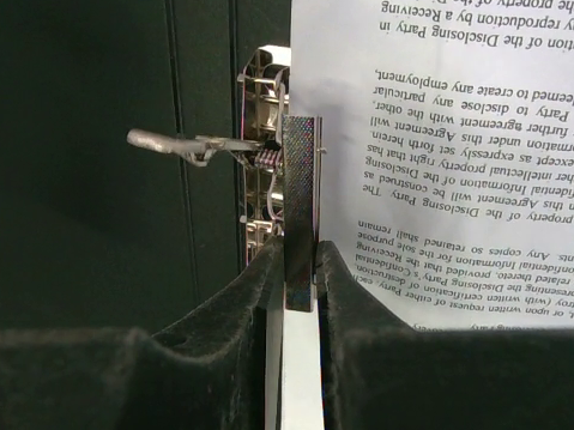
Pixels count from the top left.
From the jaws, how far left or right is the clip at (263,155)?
Left by 0.013 metres.

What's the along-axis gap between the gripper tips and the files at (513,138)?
Roughly 0.010 metres.

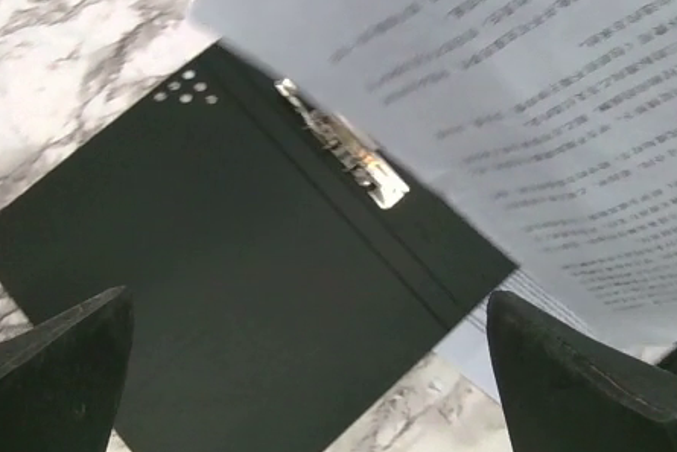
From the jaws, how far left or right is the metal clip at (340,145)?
Right by 0.010 metres.

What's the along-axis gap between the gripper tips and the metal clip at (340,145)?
Roughly 0.280 metres.

